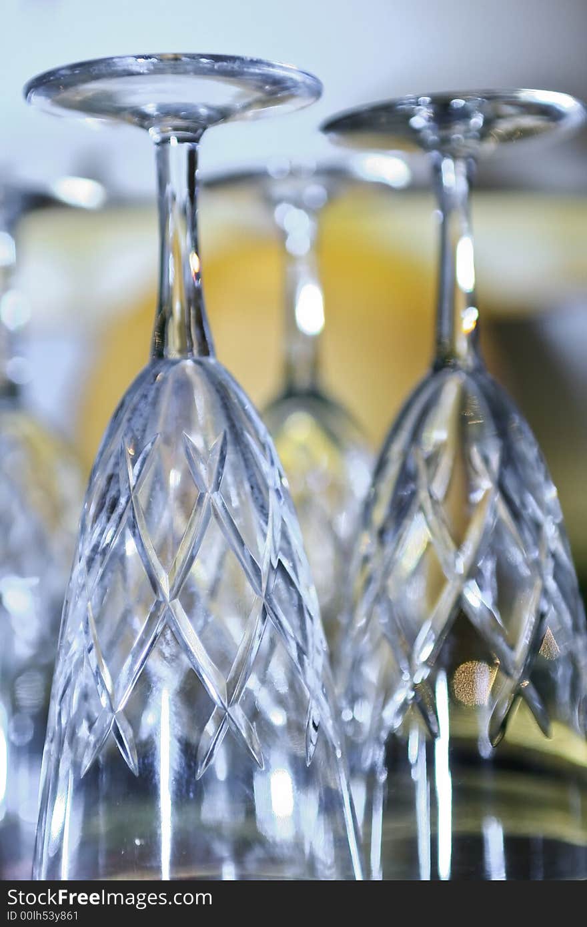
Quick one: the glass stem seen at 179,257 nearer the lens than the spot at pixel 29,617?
yes
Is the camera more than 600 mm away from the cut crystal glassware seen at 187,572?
no
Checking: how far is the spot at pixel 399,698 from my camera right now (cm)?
About 37.1 cm from the camera.
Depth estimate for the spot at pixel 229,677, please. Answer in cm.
The spot at pixel 229,677 sits about 33.8 cm away.
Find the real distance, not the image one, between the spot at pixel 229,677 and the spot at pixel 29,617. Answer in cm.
Estimated: 12.3 cm.
